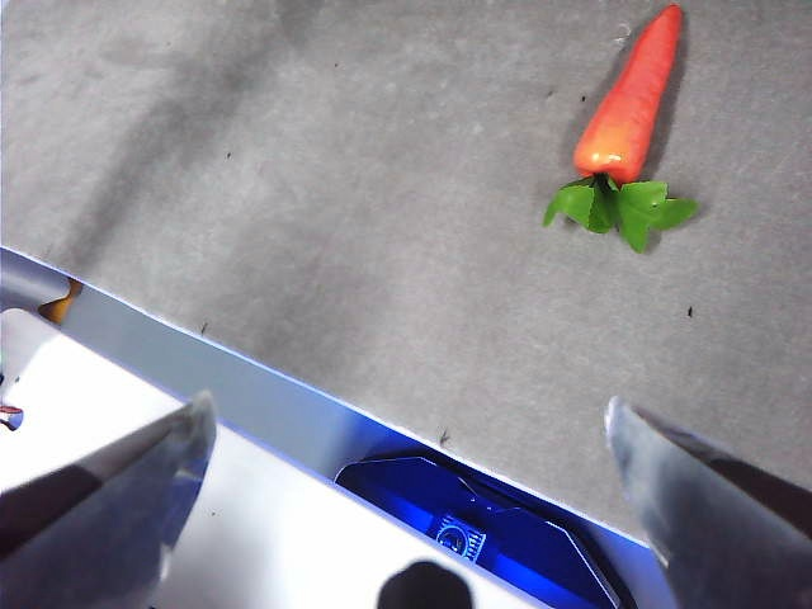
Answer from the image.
finger alignment to the carrot near 626,122: 12.6 cm to the right, then 4.9 cm up.
range to the carrot near 626,122: 34.3 cm.
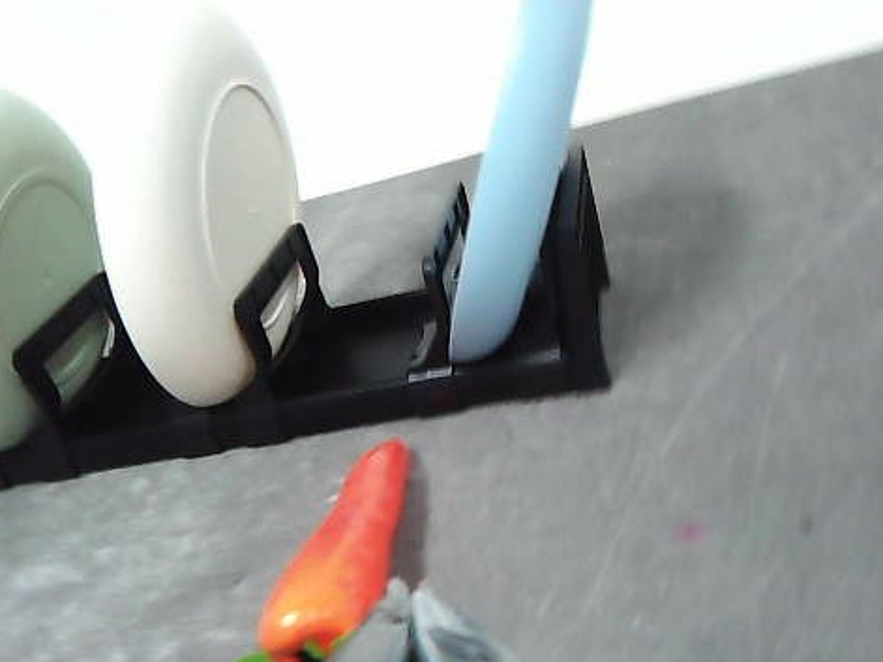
range to the carrot near 338,556: 30.2 cm.
